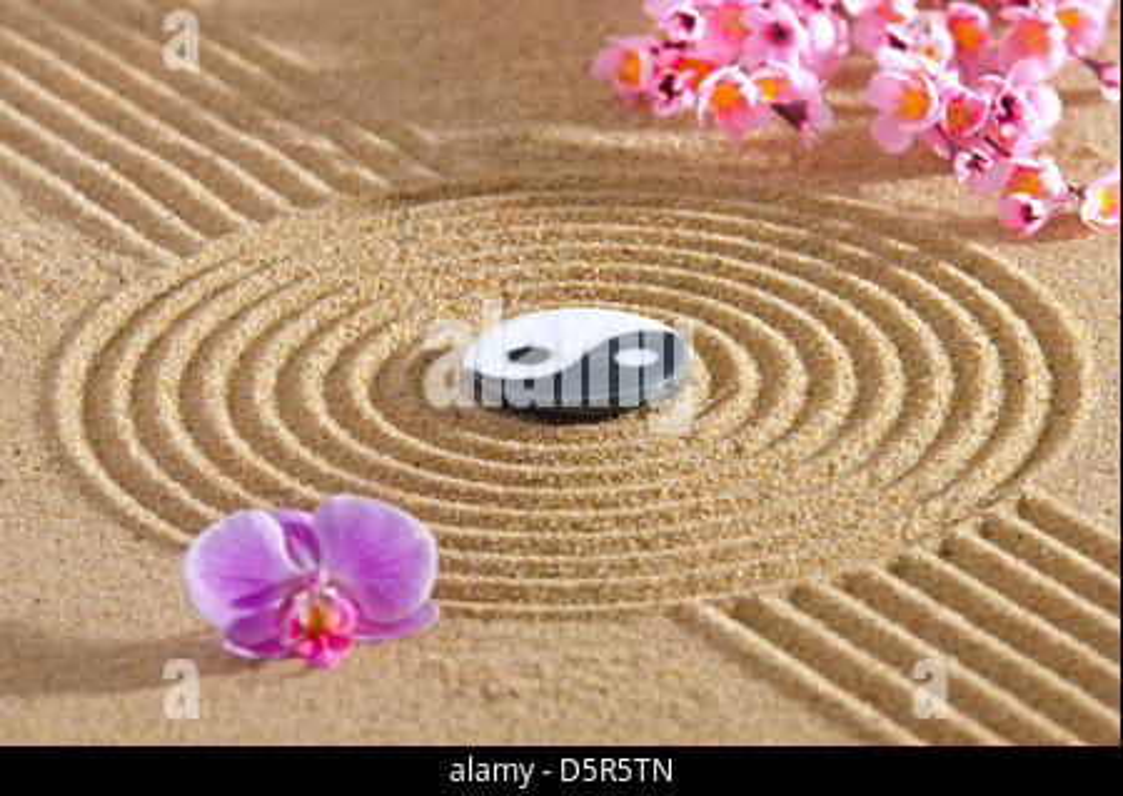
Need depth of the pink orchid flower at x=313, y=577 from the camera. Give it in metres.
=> 0.665 metres.
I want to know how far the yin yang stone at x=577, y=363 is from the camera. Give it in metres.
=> 0.748 metres.
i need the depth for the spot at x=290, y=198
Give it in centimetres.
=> 83.5 centimetres.
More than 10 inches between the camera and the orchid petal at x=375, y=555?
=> Yes.
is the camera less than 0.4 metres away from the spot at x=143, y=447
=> No.
